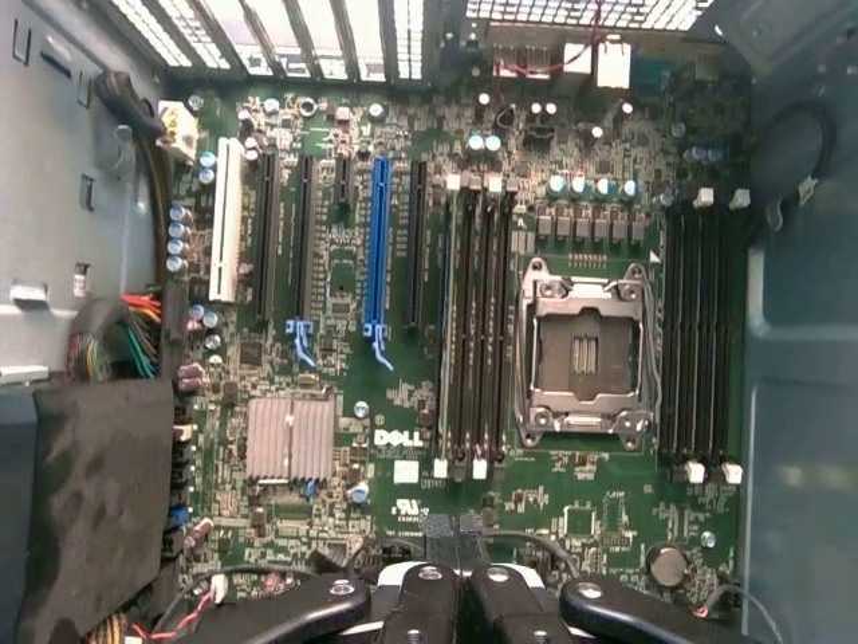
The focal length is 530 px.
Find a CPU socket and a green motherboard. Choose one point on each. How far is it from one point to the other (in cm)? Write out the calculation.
CPU socket: at (582, 341), depth ≈ 29.1 cm
Green motherboard: at (377, 361), depth ≈ 29.0 cm
Gap in the image plane ≈ 11.3 cm
Depth gap = 29.1 - 29.0 = 0.1 cm
Straight-line distance = √(gap in the image plane² + depth gap²) = √(11.3² + 0.1²) = 11.3 cm
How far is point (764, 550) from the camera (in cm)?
27.3
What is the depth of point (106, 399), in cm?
20.7
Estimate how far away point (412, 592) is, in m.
0.090
